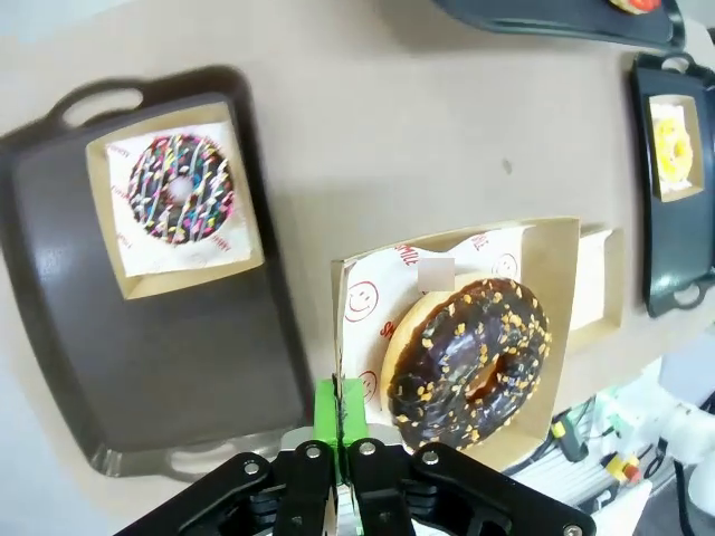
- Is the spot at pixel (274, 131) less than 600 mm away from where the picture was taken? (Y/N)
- Y
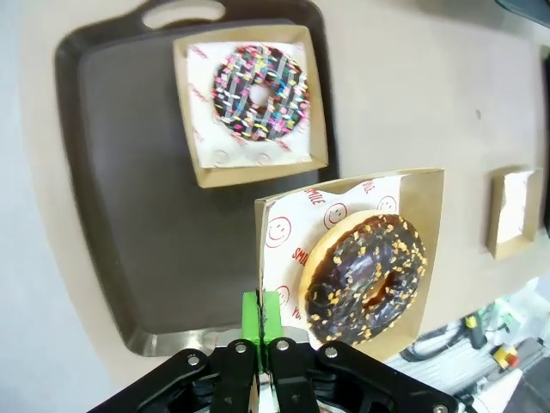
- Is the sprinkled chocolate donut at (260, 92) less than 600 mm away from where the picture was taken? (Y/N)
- Y
